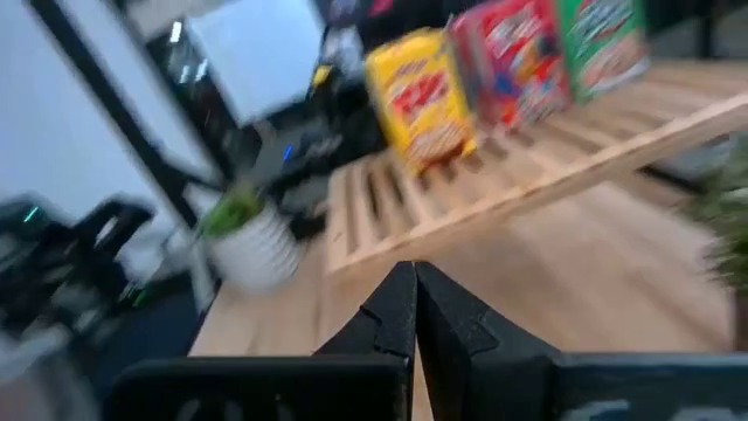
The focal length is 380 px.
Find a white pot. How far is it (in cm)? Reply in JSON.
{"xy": [255, 255], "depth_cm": 63.0}
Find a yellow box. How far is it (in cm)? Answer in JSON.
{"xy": [416, 92], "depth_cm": 36.9}
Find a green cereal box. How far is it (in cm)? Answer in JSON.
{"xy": [601, 23], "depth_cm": 37.3}
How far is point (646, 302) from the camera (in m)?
0.364
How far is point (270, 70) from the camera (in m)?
2.208
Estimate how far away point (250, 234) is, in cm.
61.9
